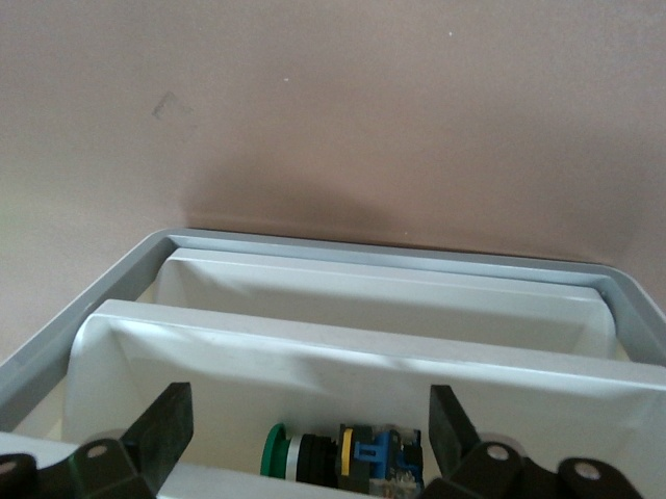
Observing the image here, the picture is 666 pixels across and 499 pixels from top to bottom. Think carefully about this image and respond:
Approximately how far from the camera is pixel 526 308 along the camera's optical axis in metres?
0.221

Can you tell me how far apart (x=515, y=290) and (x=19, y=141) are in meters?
0.318

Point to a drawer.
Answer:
(343, 355)

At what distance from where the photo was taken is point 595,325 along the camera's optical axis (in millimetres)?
213

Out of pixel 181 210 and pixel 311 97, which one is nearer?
pixel 311 97

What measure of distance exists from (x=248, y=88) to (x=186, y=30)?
1.57 inches

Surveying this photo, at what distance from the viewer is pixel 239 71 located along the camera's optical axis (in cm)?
20.7

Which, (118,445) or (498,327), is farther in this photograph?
(498,327)

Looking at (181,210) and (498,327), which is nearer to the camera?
(498,327)

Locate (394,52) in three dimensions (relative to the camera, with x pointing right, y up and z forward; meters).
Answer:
(0.028, 0.095, 0.189)

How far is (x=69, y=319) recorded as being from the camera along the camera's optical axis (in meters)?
0.188

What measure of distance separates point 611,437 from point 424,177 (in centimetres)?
14.8

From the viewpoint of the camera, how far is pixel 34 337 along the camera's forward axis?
17.7cm

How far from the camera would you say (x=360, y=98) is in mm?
203

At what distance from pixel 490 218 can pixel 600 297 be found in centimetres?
7.1

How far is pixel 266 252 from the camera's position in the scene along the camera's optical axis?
247 mm

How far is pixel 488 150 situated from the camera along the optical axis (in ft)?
0.670

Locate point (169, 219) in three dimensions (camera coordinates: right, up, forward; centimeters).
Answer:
(-11.1, 2.3, 26.8)
